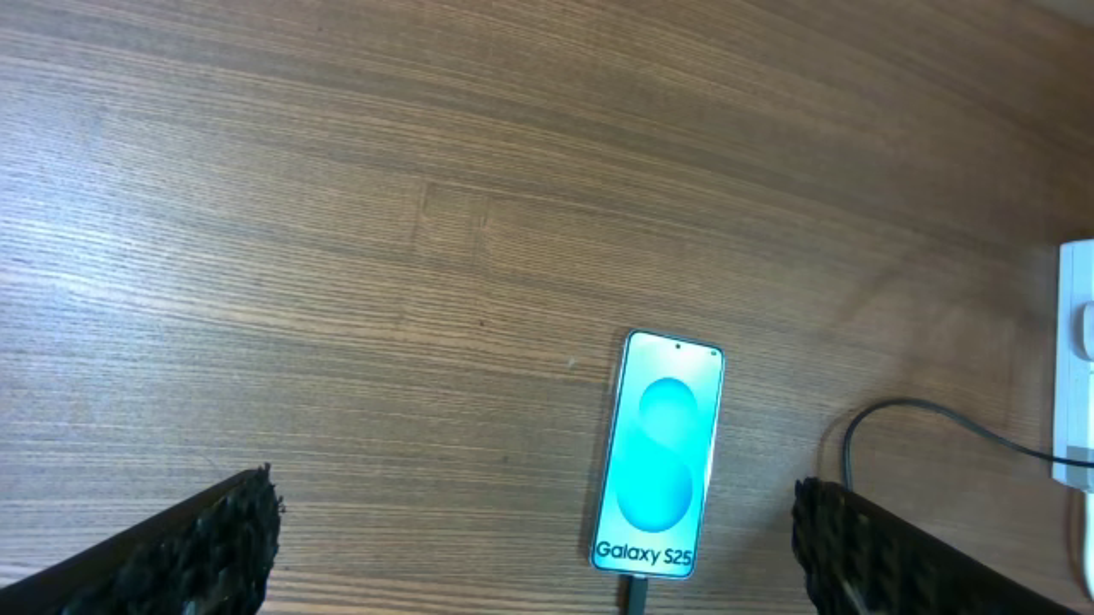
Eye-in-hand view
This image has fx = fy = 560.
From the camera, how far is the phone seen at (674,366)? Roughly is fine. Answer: Looking through the camera, the phone seen at (674,366) is about 35 centimeters away.
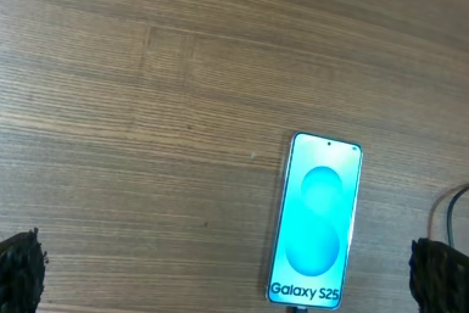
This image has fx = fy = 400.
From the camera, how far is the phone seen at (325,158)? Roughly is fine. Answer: Looking through the camera, the phone seen at (325,158) is about 35 centimeters away.
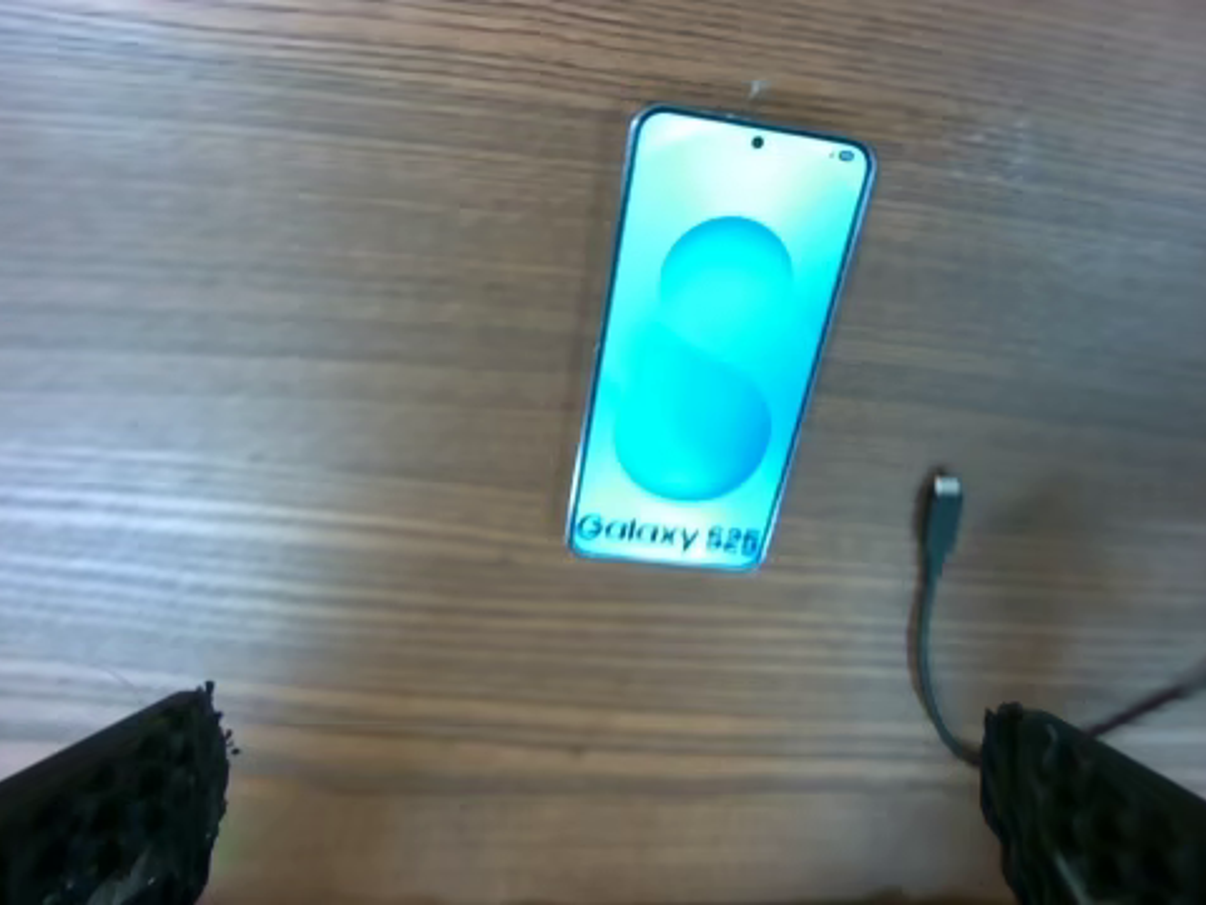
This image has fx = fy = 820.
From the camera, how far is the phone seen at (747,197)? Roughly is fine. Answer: Looking through the camera, the phone seen at (747,197) is about 23 centimeters away.
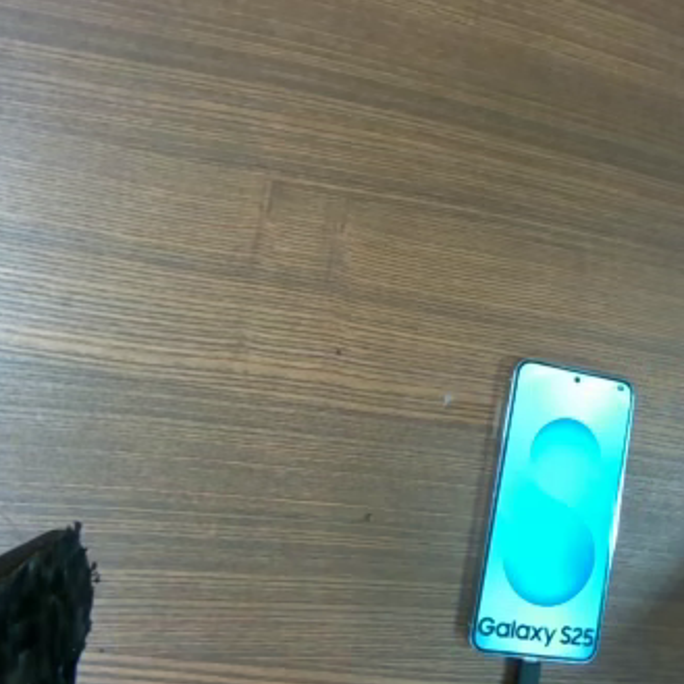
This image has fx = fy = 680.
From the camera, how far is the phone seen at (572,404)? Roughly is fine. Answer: Looking through the camera, the phone seen at (572,404) is about 35 centimeters away.
